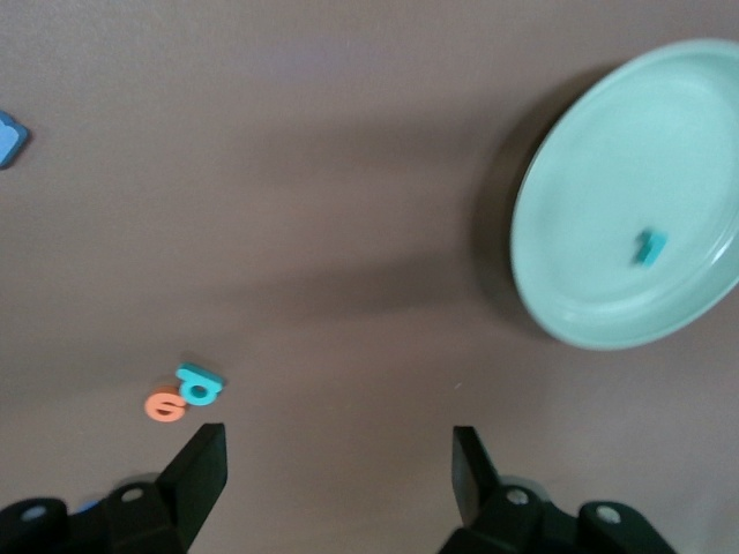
Input: Straight-line distance, gripper fingertips to the green plate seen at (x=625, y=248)?
Output: roughly 0.257 meters
